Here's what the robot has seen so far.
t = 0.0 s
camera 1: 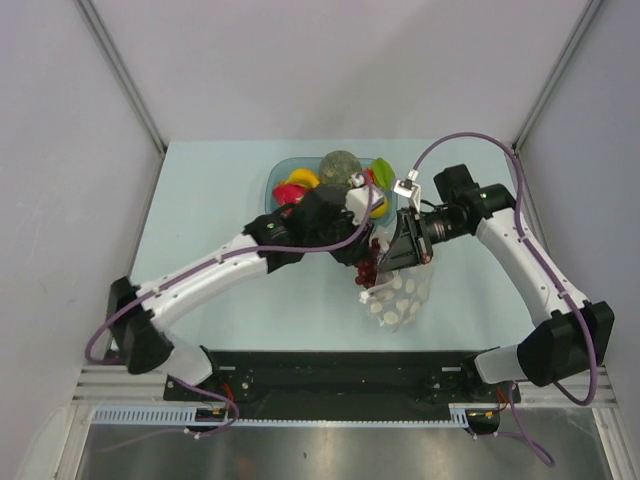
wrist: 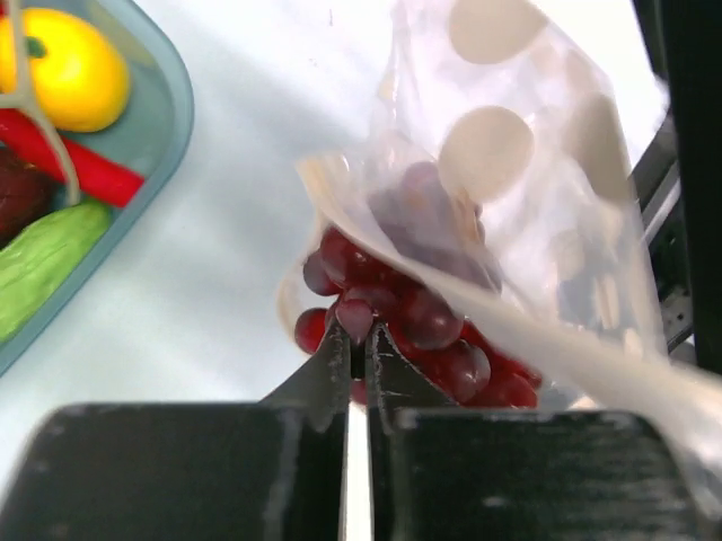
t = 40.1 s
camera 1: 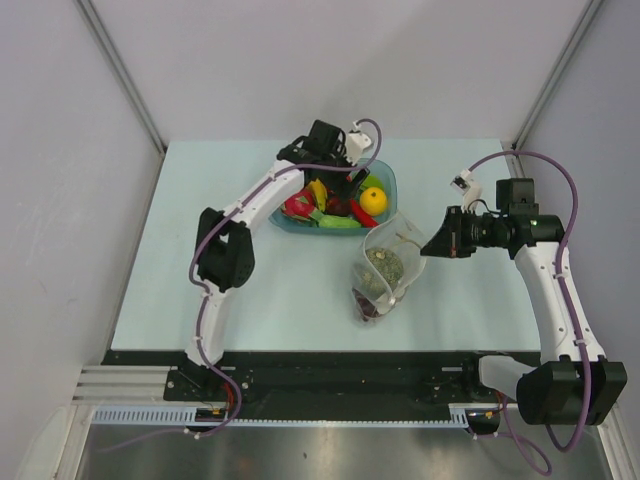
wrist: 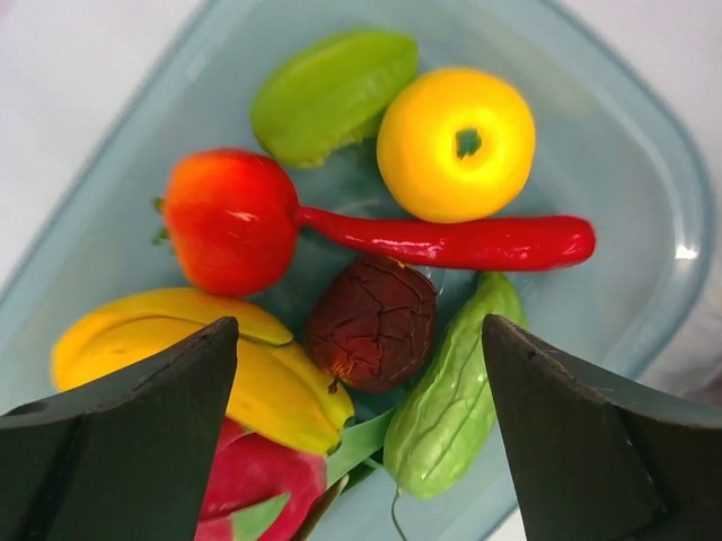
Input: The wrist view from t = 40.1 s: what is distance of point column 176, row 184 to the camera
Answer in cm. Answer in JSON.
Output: {"result_cm": 20.7}
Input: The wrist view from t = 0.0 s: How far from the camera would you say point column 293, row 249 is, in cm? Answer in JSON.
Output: {"result_cm": 36.2}
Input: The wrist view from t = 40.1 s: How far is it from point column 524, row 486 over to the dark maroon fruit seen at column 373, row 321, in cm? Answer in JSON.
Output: {"result_cm": 10.8}
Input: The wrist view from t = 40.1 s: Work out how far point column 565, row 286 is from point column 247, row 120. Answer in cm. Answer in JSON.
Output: {"result_cm": 20.6}
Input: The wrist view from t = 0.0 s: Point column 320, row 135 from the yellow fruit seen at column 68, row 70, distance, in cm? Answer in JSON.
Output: {"result_cm": 17.8}
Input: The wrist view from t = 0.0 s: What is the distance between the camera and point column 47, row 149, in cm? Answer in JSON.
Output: {"result_cm": 29.7}
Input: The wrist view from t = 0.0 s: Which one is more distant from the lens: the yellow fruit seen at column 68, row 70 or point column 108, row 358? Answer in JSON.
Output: {"result": "point column 108, row 358"}
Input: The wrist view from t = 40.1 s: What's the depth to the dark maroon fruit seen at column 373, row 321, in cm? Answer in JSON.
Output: {"result_cm": 20.9}
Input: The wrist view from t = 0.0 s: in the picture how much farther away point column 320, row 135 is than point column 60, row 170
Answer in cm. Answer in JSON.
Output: {"result_cm": 6.7}
